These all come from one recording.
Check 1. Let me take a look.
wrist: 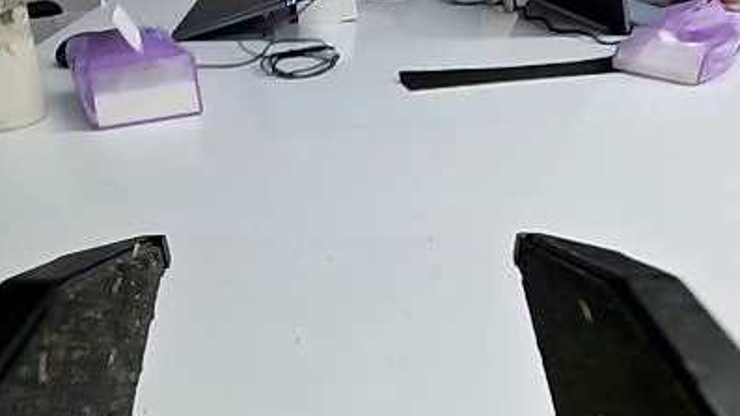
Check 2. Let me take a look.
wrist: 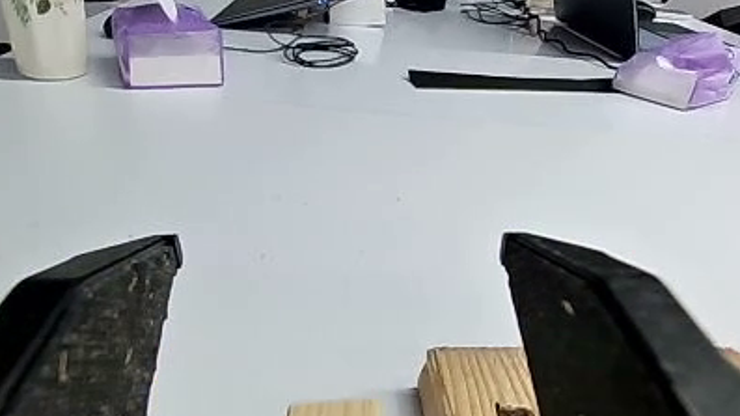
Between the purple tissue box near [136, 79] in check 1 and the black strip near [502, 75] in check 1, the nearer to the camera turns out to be the purple tissue box.
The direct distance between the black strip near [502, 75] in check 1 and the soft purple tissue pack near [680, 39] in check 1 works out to 18.9 cm.
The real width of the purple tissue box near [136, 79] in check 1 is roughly 10.4 cm.
